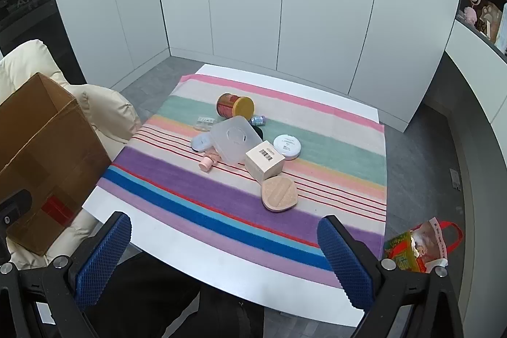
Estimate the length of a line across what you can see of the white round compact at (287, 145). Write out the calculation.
True span: about 5.8 cm
Edge pixels: (278, 135), (298, 156)
Span in pixels = sqrt((298 - 278)^2 + (156 - 135)^2) = 29 px
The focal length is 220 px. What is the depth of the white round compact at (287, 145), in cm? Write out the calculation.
Distance from the camera = focal length * true span / span in pixels = 220 * 5.8 / 29 = 44.0 cm
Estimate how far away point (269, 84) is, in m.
0.59
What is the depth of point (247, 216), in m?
0.36
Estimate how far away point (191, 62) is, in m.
1.59
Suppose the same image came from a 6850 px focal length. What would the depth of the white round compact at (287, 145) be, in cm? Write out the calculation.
Distance from the camera = focal length * true span / span in pixels = 6850 * 5.8 / 29 = 1370.0 cm
